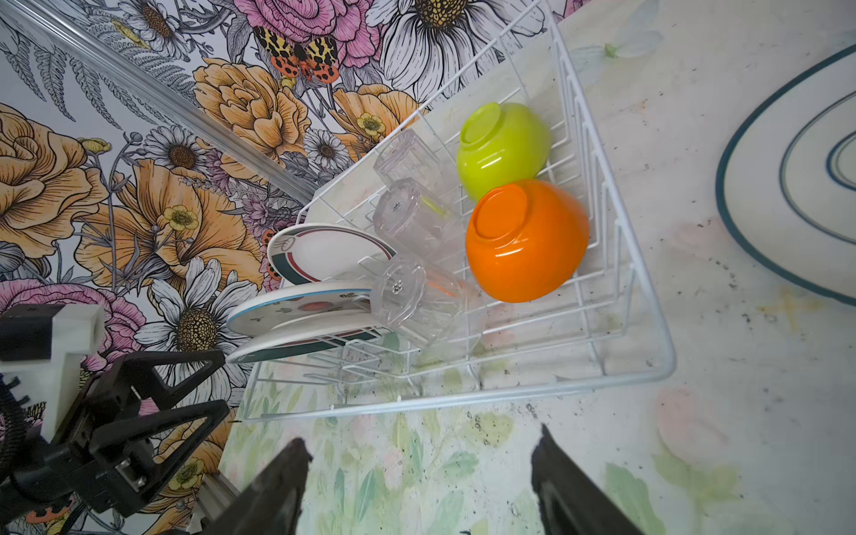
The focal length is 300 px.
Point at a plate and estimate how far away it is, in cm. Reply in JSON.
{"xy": [272, 309], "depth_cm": 28.7}
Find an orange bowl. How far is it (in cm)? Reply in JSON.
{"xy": [527, 232], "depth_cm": 24.4}
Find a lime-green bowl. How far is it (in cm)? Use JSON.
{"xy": [506, 140], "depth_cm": 30.7}
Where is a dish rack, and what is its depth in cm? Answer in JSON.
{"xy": [586, 339], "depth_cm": 25.0}
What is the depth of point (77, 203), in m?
0.592
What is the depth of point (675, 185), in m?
0.249
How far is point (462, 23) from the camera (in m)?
0.472
